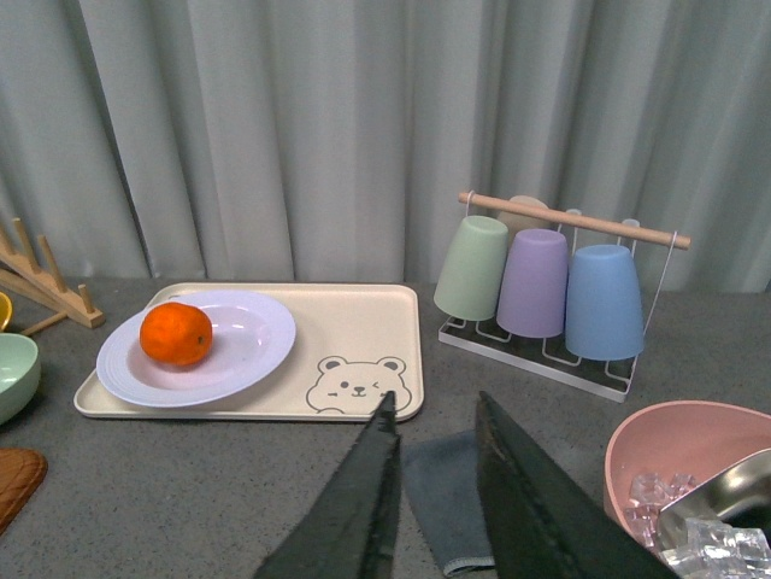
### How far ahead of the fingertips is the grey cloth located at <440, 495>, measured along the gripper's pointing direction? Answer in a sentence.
To be level with the grey cloth located at <440, 495>, the gripper must still advance 199 mm.

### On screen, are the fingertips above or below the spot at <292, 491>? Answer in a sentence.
In the picture, the fingertips are above the spot at <292, 491>.

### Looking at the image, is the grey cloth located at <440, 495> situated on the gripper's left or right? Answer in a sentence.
To bring the tool in line with the grey cloth located at <440, 495>, nudge it right.

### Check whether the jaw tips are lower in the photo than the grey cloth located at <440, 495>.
No.

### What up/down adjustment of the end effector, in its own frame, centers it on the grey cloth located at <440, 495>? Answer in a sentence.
In the gripper's own frame, the vertical correction needed to align with the grey cloth located at <440, 495> is 290 mm down.

